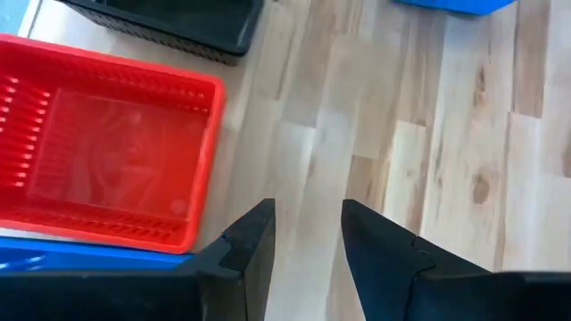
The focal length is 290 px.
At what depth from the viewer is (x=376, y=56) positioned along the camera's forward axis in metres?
0.336

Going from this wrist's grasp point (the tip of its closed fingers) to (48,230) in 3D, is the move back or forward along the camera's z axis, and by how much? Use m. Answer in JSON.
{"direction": "forward", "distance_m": 0.062}

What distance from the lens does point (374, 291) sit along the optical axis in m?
0.078

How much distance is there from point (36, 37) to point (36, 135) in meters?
0.128

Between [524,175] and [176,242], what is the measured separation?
380mm

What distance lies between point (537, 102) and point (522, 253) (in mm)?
183

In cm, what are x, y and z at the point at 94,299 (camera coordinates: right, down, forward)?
(-2.3, 1.6, 3.4)

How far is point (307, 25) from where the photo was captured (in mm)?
332

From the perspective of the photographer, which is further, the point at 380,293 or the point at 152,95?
the point at 152,95

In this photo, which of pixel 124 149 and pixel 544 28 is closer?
pixel 124 149

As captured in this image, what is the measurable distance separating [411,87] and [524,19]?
184 mm

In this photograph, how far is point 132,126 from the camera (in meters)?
0.265

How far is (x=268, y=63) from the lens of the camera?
0.321 m

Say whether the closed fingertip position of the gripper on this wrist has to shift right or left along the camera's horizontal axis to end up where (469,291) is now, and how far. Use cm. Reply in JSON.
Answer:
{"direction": "right", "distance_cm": 1.8}

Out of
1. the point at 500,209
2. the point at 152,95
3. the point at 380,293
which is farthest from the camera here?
the point at 500,209

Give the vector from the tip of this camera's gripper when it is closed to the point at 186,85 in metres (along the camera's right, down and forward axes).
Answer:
(-0.080, -0.073, 0.089)

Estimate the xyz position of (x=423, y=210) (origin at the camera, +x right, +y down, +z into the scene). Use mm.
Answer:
(149, 52, 316)

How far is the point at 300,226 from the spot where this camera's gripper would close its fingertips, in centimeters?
19.8

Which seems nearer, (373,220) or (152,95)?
(373,220)

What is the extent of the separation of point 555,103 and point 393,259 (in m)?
0.426

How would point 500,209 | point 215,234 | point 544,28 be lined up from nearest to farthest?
point 215,234 → point 500,209 → point 544,28

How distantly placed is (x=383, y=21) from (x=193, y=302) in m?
0.381

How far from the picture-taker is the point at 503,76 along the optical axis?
34.8cm

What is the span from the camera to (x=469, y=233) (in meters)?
0.318

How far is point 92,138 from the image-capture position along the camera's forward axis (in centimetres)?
25.7

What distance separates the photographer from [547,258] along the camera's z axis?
322 mm

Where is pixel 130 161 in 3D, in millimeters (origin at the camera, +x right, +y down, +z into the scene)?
(-143, -1, 262)
